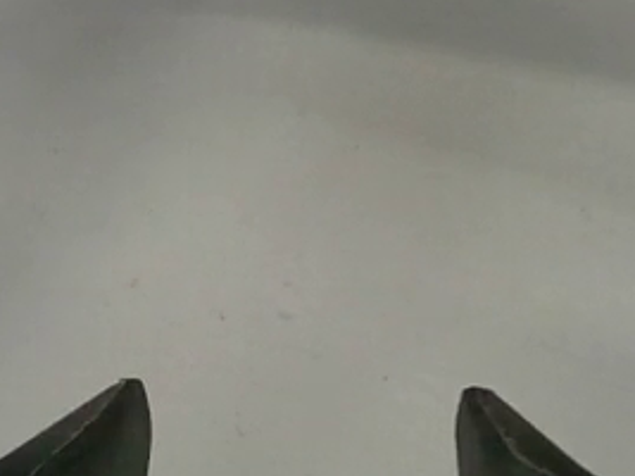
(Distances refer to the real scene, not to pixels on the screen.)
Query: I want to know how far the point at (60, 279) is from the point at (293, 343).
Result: 0.17m
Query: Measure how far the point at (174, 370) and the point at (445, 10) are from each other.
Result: 0.21m
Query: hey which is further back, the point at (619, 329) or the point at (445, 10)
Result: the point at (445, 10)
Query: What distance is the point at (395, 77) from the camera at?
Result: 0.42m
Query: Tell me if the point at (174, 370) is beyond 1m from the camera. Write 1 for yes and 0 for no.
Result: 0
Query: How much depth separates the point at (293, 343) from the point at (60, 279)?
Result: 0.11m
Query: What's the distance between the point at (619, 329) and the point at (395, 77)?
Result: 0.16m
